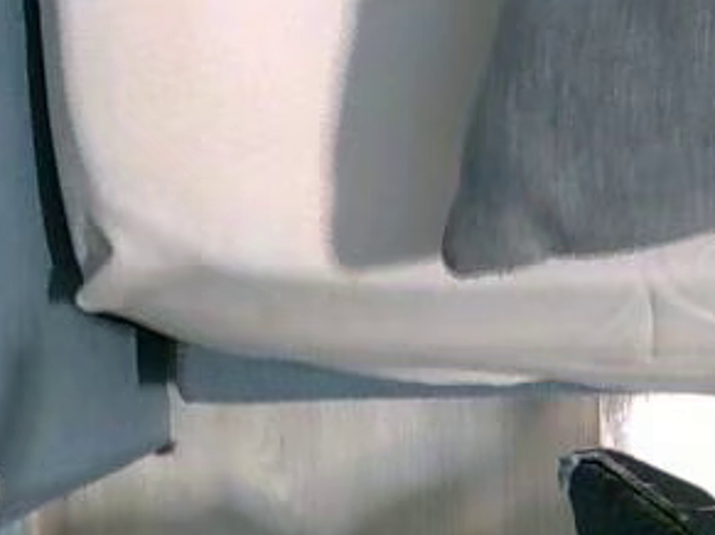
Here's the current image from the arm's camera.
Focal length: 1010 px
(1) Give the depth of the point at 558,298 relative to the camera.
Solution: About 11.6 in.
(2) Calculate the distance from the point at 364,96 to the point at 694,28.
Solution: About 4.3 in.
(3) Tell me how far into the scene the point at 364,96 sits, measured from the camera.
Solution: About 12.2 in.
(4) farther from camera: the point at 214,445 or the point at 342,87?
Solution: The point at 214,445.
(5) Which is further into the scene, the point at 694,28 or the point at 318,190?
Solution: The point at 318,190.
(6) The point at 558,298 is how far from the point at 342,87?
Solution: About 3.6 in.
